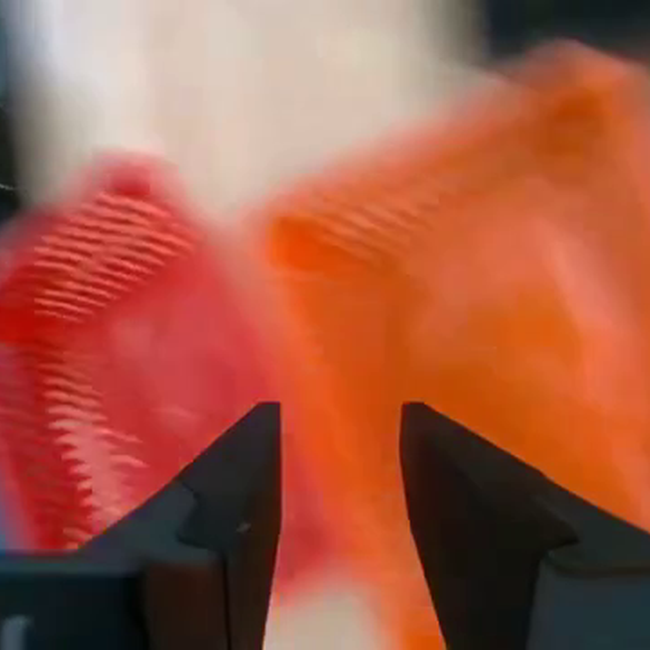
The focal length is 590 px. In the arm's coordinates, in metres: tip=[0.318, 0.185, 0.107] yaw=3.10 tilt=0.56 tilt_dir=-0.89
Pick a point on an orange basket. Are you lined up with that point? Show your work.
Orange basket: pixel (531, 287)
Going straight down, the gripper lands at: (437, 391)
Offset right in the picture ≈ 0.033 m
Offset up in the picture ≈ 0.037 m
Picture right, in the arm's axes = (cos(yaw), sin(yaw)) = (cos(3.10), sin(3.10)) = (-0.999, 0.042)
Picture up, in the arm's axes = (-sin(yaw), cos(yaw)) = (-0.042, -0.999)
Move = offset right × picture right + offset up × picture up = 0.033 × (-0.999, 0.042) + 0.037 × (-0.042, -0.999) = (-0.035, -0.036) m
Goal = tip + move = (0.318, 0.185) + (-0.035, -0.036) = (0.283, 0.149) m
Length of the move = √((-0.035)² + (-0.036)²) = 0.050 m
Lined up (within 0.02 m)? 0.050 ≥ 0.02, so no
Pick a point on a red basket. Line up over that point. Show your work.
Red basket: pixel (107, 343)
Going straight down, the gripper lands at: (437, 391)
Offset right in the picture ≈ -0.147 m
Offset up in the picture ≈ 0.019 m
Picture right, in the arm's axes = (cos(yaw), sin(yaw)) = (cos(3.10), sin(3.10)) = (-0.999, 0.042)
Picture up, in the arm's axes = (-sin(yaw), cos(yaw)) = (-0.042, -0.999)
Move = offset right × picture right + offset up × picture up = -0.147 × (-0.999, 0.042) + 0.019 × (-0.042, -0.999) = (0.146, -0.025) m
Goal = tip + move = (0.318, 0.185) + (0.146, -0.025) = (0.464, 0.160) m
Length of the move = √(0.146² + (-0.025)²) = 0.148 m
Already lined up (within 0.02 m)? 0.148 ≥ 0.02, so no
